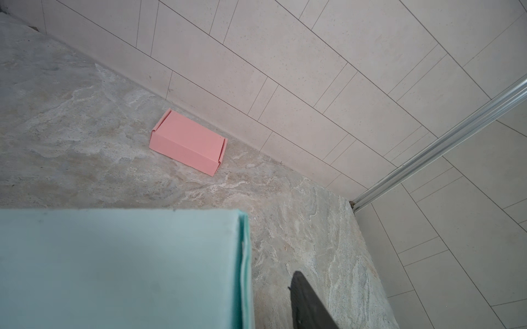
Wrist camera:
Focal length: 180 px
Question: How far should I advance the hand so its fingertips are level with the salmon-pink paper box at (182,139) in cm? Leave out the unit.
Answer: 33.9

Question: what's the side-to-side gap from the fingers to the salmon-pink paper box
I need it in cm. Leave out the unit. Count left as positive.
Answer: 15.4

